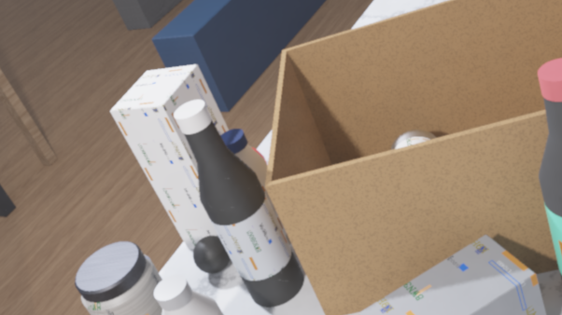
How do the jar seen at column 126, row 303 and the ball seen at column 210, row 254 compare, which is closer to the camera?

jar

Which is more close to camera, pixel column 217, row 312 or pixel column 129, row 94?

pixel column 217, row 312

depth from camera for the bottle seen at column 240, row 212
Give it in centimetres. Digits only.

71.1

